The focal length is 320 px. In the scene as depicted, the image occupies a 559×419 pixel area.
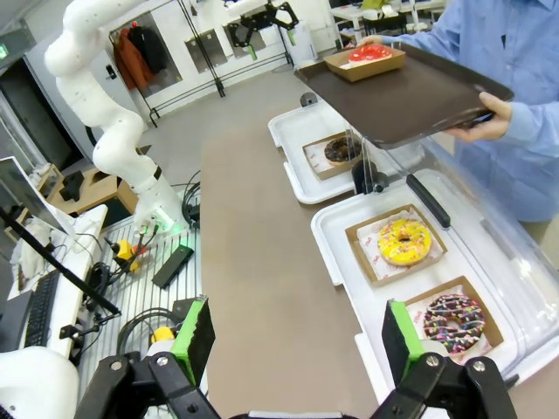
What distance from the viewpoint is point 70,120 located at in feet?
11.197

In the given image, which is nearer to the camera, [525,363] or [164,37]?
[525,363]

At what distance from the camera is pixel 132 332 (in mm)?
776

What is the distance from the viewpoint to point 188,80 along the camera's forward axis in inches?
155.67

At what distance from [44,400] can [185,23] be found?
4237 millimetres

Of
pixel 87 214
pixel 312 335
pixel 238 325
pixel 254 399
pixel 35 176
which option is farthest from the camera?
pixel 35 176

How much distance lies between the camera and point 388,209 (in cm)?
59.8

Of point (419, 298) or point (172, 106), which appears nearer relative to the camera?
point (419, 298)

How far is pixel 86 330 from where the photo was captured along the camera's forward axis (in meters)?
0.789

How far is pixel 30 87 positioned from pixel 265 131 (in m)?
4.611

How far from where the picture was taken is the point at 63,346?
72.3cm

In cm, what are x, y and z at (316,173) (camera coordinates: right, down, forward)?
(8.4, -10.1, 72.8)

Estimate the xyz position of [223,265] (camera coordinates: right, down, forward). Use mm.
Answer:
(-121, 103, 660)

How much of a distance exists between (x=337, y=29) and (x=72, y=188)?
11.054 feet

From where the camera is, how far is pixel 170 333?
70.8cm

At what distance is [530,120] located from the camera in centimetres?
33.0

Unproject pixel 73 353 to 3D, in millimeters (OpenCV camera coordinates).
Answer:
(-627, 413, 756)

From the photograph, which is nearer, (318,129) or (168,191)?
(318,129)

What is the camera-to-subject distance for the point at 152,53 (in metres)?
3.557

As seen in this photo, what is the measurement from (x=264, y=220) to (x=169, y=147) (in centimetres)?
293.1

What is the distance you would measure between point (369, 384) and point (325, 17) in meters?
4.295

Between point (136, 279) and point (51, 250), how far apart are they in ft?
1.658

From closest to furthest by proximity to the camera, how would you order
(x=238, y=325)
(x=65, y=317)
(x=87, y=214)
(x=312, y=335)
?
(x=312, y=335) < (x=238, y=325) < (x=65, y=317) < (x=87, y=214)
